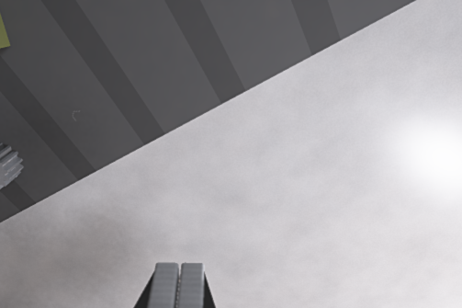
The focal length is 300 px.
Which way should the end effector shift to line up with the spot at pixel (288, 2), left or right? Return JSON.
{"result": "right"}
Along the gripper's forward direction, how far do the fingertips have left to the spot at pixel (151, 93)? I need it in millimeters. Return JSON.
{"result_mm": 106}
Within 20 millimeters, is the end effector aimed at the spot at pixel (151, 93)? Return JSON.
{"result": false}
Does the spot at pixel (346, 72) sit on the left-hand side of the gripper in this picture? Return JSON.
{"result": false}
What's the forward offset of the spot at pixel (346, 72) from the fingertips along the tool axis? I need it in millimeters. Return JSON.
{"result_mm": 106}
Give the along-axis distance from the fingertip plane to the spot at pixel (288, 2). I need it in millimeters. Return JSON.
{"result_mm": 107}
